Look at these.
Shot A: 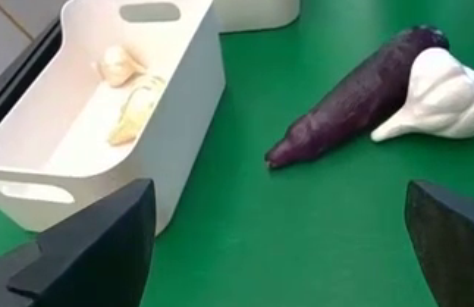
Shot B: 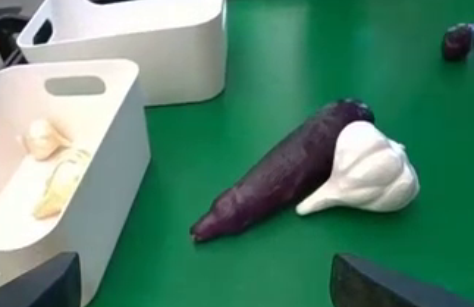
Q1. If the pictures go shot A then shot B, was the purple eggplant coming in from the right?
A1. Yes.

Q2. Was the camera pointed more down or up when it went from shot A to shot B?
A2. Up.

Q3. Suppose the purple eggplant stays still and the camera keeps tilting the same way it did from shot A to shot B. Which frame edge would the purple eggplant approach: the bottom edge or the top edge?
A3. The bottom edge.

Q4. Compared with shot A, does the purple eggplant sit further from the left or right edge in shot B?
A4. Right.

